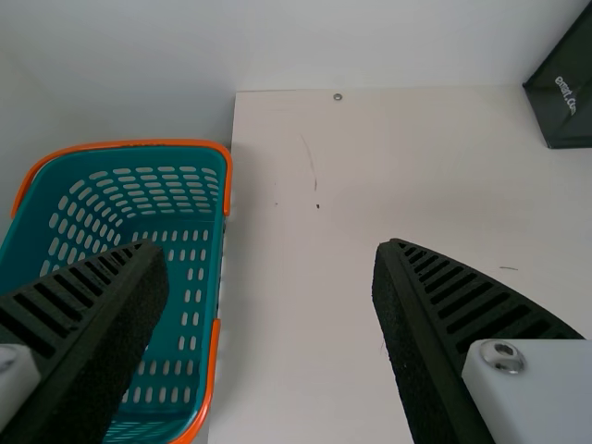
- Find out if the spot at pixel (x=208, y=162) is farther than 80 cm from the camera
(yes/no)
- no
- Give a pixel on a teal basket, and its distance along the optical axis in cm.
- (x=185, y=241), 65.0 cm
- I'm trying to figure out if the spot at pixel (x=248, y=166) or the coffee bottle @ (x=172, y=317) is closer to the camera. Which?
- There isn't a coffee bottle in this view.
- How far away does the spot at pixel (x=408, y=28) sit from the point where this was shot? In cm, please.
- ~51.2 cm
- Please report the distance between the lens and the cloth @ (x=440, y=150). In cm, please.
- This photo doesn't show any cloth.
